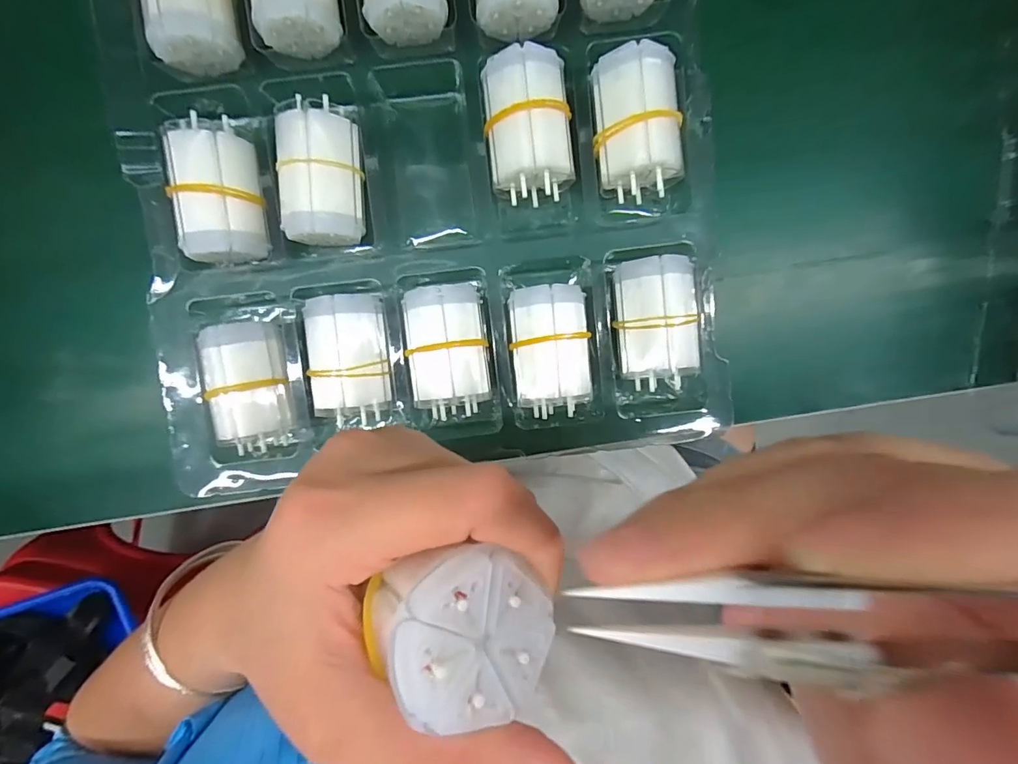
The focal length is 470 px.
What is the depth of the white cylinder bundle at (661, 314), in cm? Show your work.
Edge pixels: (645, 257), (654, 391)
True size ~ 6.9 cm
Apparent size = sqrt((654 - 645)**2 + (391 - 257)**2) = 134 px
Depth = focal length * true size / apparent size = 470 * 6.9 / 134 = 24.2 cm
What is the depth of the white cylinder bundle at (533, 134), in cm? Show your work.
Edge pixels: (524, 43), (536, 208)
True size ~ 8.2 cm
Apparent size = sqrt((536 - 524)**2 + (208 - 43)**2) = 165 px
Depth = focal length * true size / apparent size = 470 * 8.2 / 165 = 23.4 cm
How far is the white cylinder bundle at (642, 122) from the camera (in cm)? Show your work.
Edge pixels: (634, 41), (640, 204)
True size ~ 8.1 cm
Apparent size = sqrt((640 - 634)**2 + (204 - 41)**2) = 163 px
Depth = focal length * true size / apparent size = 470 * 8.1 / 163 = 23.4 cm
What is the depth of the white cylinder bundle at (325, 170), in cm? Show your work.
Edge pixels: (323, 94), (330, 246)
True size ~ 7.7 cm
Apparent size = sqrt((330 - 323)**2 + (246 - 94)**2) = 152 px
Depth = focal length * true size / apparent size = 470 * 7.7 / 152 = 23.8 cm
